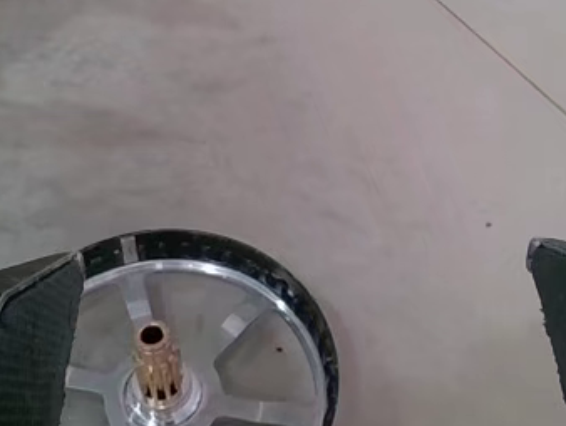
Checking the surface at column 372, row 233 against the brass pinion seen at column 154, row 358, the one with less depth is the brass pinion seen at column 154, row 358.
The depth of the rotor seen at column 183, row 398 is 16.6 cm.
Of the surface at column 233, row 351 and the surface at column 514, row 207, the one with the larger depth is the surface at column 514, row 207.
